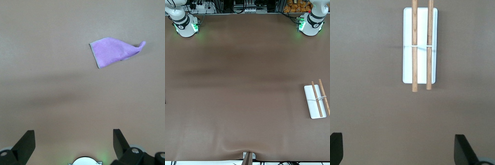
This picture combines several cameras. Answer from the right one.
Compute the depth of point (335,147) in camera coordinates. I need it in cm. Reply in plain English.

Point (335,147) lies at roughly 13.9 centimetres from the camera.

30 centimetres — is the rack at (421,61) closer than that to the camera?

No

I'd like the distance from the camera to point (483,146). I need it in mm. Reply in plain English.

Point (483,146) is at a depth of 662 millimetres.

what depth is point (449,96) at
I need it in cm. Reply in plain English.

Along the camera's viewing axis, point (449,96) is 63.6 centimetres out.

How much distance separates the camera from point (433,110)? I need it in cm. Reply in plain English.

The distance from the camera to point (433,110) is 64.5 centimetres.

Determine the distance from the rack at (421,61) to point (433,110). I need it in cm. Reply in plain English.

Taking depth into account, the rack at (421,61) and point (433,110) are 17.6 centimetres apart.

